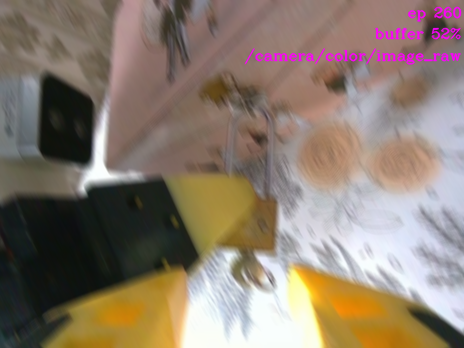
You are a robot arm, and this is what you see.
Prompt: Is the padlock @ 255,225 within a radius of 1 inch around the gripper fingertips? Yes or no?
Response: No

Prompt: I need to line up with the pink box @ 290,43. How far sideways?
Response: 0.9 inches to the right

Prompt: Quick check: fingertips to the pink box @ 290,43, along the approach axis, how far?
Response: Approximately 2.5 inches

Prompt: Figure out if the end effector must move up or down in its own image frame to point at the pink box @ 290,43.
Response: Up

